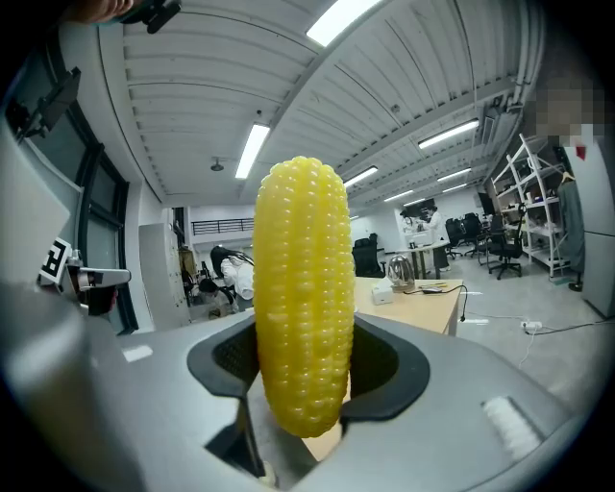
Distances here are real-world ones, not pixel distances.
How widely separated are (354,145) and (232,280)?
9.765 feet

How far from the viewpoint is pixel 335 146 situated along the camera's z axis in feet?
7.861

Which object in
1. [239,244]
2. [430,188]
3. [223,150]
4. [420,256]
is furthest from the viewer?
[239,244]

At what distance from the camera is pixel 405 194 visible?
15.027ft

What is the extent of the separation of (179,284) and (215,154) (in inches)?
90.21

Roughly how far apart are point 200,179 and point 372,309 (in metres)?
3.425

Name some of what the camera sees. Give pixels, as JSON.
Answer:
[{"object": "yellow corn cob", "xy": [303, 297]}]

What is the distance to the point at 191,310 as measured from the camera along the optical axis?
238.9 centimetres

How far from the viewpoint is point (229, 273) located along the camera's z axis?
142.3 cm

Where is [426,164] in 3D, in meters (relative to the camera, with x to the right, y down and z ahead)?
(3.190, -2.036, 3.011)

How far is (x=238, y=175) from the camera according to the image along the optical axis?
2.123 m

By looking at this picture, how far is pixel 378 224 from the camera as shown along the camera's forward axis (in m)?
5.026

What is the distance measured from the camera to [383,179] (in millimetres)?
4049

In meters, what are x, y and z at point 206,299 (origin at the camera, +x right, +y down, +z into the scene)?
(-2.428, 1.414, 2.904)

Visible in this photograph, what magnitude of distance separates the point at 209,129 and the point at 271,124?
83.1 centimetres

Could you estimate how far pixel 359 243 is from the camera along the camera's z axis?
280.0cm

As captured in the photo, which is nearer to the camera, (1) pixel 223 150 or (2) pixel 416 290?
(2) pixel 416 290

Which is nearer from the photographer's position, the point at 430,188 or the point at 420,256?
the point at 420,256
